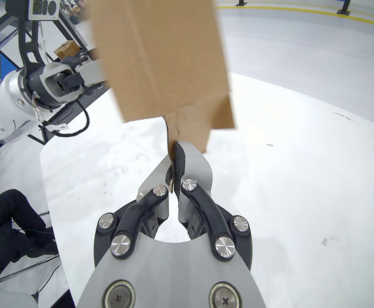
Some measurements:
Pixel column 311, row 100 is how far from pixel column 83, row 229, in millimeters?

Somewhere around 542 millimeters.

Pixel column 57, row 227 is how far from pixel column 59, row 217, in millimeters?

Somewhere around 23 millimeters.

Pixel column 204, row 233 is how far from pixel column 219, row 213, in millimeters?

Somewhere around 12 millimeters.

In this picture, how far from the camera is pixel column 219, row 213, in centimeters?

7.1 centimeters.

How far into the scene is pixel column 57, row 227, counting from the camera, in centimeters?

Approximately 30.0 centimeters.

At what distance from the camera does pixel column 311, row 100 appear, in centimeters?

Its depth is about 26.7 centimeters.

